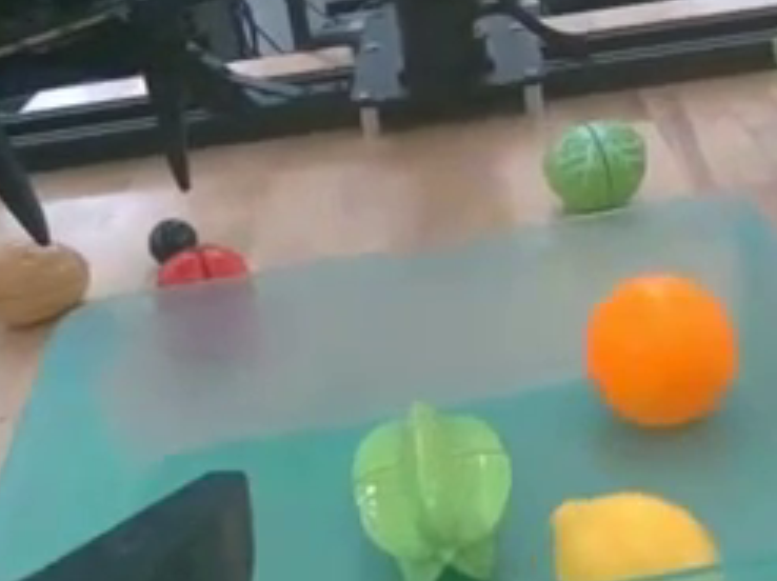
<question>distance from camera to the yellow lemon at (626, 535) in meters? Number only.</question>
<answer>0.294</answer>
<question>0.09 m wide hole, the orange at (661, 333) pass or not</question>
<answer>yes</answer>
